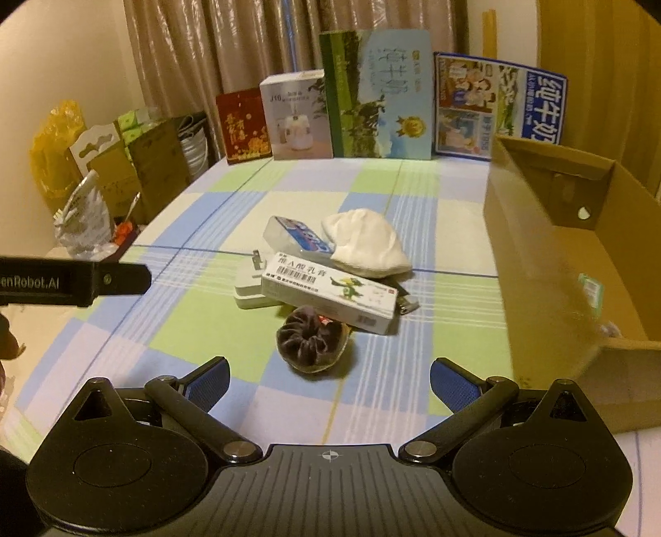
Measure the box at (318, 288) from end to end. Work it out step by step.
Physical span ≈ 12.7 cm
Edges: (264, 270), (393, 313)
Span in the image = √((393 - 264)² + (313 - 270)²) = 136 px
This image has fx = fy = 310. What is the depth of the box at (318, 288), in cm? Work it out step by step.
Distance from the camera = focal length · physical span / span in the image = 310 · 12.7 / 136 = 28.9 cm
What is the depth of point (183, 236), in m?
0.463
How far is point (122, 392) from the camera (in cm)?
7.3
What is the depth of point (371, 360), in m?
0.272
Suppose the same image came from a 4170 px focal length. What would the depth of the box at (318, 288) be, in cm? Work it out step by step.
Distance from the camera = focal length · physical span / span in the image = 4170 · 12.7 / 136 = 389.4 cm
